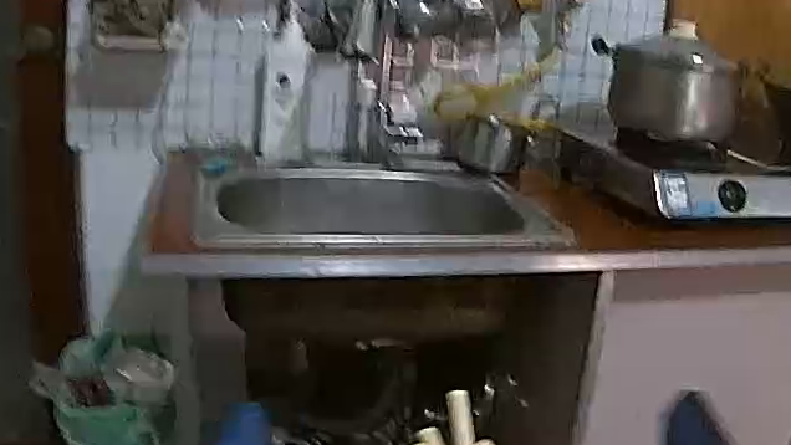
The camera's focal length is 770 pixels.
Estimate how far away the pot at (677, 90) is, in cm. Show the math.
True span ≈ 18.2 cm
Edge pixels: (661, 34), (684, 140)
Span in pixels = √((684 - 661)² + (140 - 34)²) = 108 px
Distance = focal length · true span / span in pixels = 770 · 18.2 / 108 = 129.8 cm
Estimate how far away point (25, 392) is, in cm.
142.7
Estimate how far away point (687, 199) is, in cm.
113.2
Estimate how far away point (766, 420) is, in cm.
135.4
